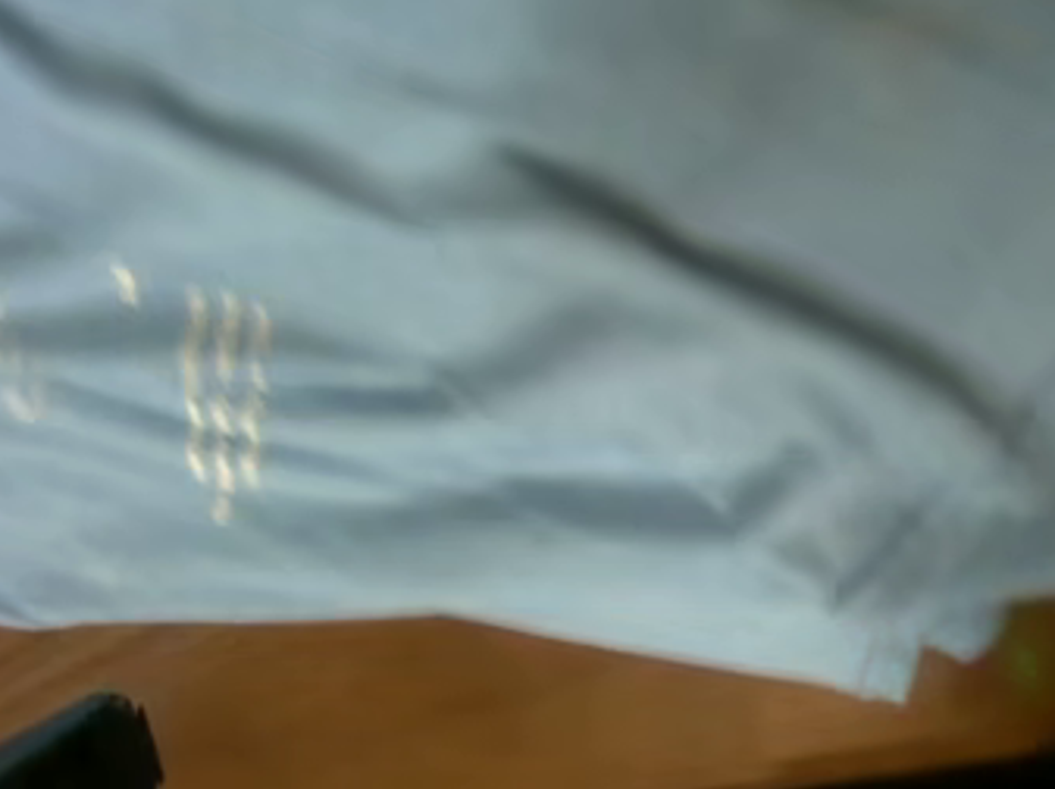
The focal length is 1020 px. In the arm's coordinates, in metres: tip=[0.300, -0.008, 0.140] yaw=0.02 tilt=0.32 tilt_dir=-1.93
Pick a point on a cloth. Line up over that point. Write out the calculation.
Cloth: pixel (624, 236)
Going straight down, the gripper lands at: (718, 70)
Error right in the picture ≈ -0.019 m
Error up in the picture ≈ -0.041 m
Picture right, in the arm's axes = (cos(yaw), sin(yaw)) = (cos(0.02), sin(0.02)) = (1.000, 0.020)
Picture up, in the arm's axes = (-sin(yaw), cos(yaw)) = (-0.020, 1.000)
Move = error right · picture right + error up · picture up = -0.019 · (1.000, 0.020) + (-0.041) · (-0.020, 1.000) = (-0.018, -0.041) m
New position = tip + move = (0.300, -0.008) + (-0.018, -0.041) = (0.282, -0.049) m
Distance to move = √((-0.018)² + (-0.041)²) = 0.045 m
Lined up before moving (within 0.02 m)? 0.045 ≥ 0.02, so no
